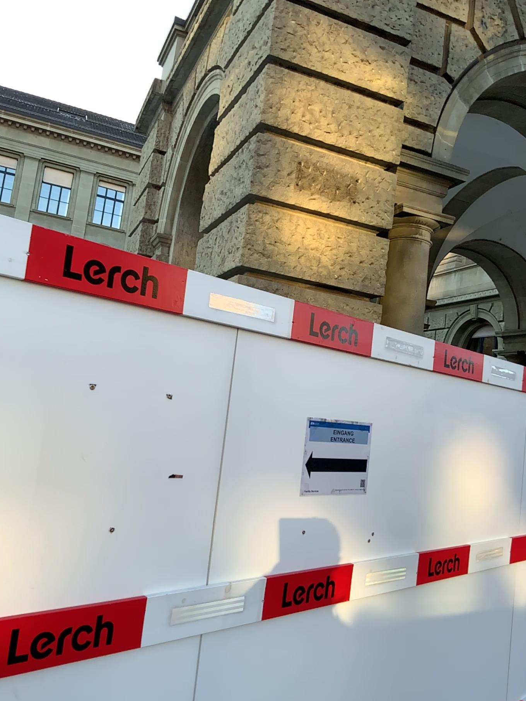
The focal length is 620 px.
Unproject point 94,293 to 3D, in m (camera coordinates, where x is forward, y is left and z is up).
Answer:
(1.72, 0.47, 0.16)

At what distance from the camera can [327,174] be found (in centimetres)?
445

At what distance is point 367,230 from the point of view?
458 centimetres

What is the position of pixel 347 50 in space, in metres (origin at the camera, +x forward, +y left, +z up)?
(4.57, -0.63, 2.25)

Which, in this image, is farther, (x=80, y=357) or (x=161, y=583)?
(x=161, y=583)

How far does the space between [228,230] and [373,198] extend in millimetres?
1134

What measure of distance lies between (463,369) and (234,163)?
241cm

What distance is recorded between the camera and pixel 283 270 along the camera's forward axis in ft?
14.1

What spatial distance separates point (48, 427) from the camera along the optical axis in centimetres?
165

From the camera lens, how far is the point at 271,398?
7.36 ft

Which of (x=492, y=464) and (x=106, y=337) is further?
(x=492, y=464)

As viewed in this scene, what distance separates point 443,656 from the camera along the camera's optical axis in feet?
10.3

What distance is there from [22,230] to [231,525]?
1181 millimetres

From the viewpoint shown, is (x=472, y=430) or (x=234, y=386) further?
(x=472, y=430)

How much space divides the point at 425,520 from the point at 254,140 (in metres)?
2.80

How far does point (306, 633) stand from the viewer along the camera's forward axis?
2411 millimetres

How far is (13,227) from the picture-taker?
5.02 feet

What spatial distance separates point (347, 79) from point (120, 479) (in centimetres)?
378

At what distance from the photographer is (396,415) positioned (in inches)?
110

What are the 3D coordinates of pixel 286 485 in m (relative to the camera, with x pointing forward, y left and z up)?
(2.32, -0.09, -0.50)

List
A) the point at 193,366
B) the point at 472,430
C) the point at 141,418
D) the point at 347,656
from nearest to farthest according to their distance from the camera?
the point at 141,418 < the point at 193,366 < the point at 347,656 < the point at 472,430

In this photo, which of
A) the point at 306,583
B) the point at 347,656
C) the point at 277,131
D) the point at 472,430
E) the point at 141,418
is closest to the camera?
the point at 141,418

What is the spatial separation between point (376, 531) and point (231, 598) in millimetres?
851
